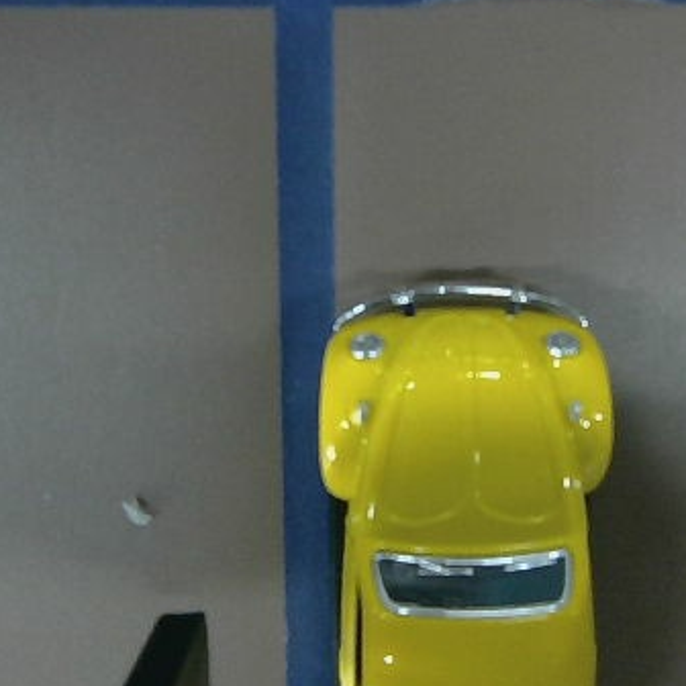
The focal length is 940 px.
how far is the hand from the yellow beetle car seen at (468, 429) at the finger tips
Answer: 4.2 centimeters
